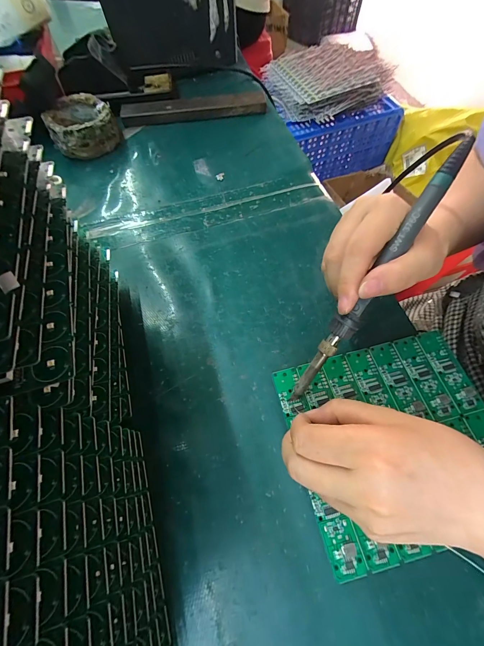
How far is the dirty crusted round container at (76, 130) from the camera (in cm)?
38.9
